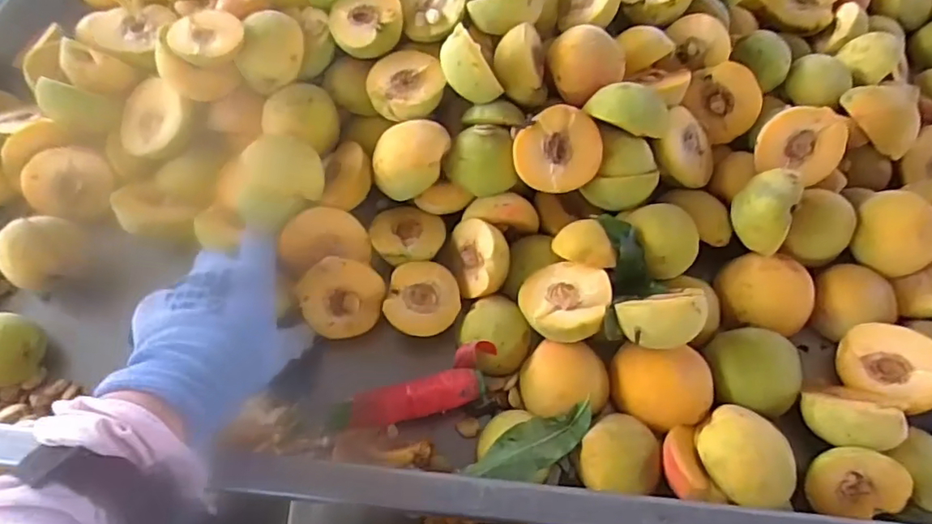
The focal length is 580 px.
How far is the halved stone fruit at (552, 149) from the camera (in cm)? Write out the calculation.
Opposite edges: (512, 149), (603, 149)
Physical size ~ 6.7 cm
Size in the image = 603 - 512 = 91 px
Depth = focal length * physical size / size in the image = 580 * 6.7 / 91 = 42.7 cm
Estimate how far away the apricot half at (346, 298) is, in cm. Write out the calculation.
Opposite edges: (295, 293), (385, 293)
Physical size ~ 6.6 cm
Size in the image = 385 - 295 = 90 px
Depth = focal length * physical size / size in the image = 580 * 6.6 / 90 = 42.5 cm
